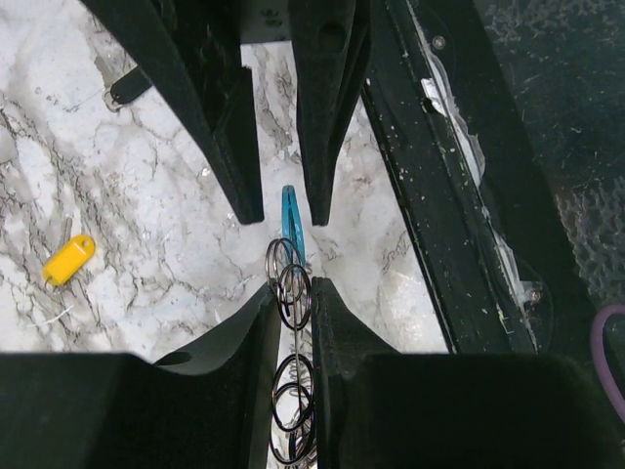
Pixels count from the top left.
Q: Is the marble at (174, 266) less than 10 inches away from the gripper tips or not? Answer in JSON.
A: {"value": true}
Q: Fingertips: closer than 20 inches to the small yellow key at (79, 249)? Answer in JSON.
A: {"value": true}
